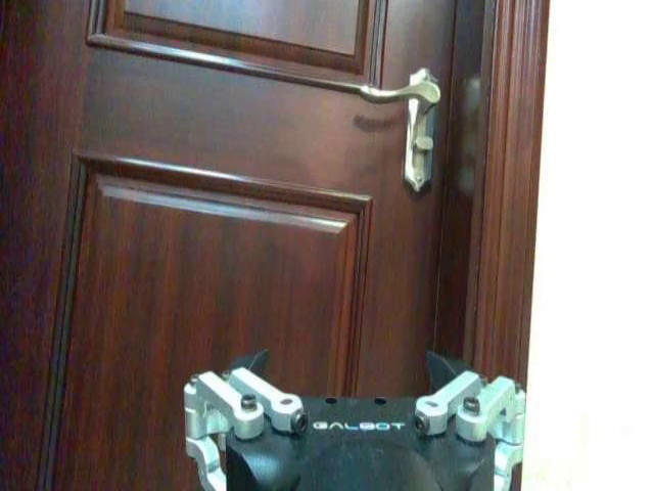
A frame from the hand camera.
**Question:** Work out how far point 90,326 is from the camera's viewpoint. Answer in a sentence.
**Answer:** From where the picture was taken, point 90,326 is about 47.6 cm away.

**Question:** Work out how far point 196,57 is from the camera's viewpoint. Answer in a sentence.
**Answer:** From where the picture was taken, point 196,57 is about 50.3 cm away.

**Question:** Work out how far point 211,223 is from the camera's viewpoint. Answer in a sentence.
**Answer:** From where the picture was taken, point 211,223 is about 49.6 cm away.

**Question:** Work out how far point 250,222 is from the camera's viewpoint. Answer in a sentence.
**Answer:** From where the picture was taken, point 250,222 is about 50.2 cm away.

